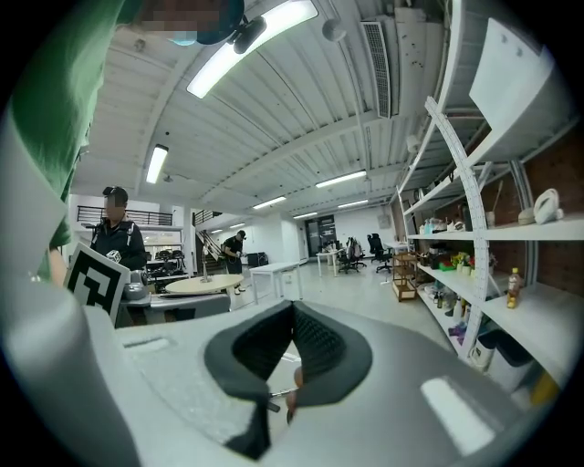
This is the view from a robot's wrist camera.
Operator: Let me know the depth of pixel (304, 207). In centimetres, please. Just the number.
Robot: 550
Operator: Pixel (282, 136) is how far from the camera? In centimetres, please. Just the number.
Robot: 204
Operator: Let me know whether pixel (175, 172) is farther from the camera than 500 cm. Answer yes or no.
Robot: No.
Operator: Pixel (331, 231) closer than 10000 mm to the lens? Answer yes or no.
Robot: Yes.
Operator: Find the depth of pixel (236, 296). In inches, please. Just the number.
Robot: 120
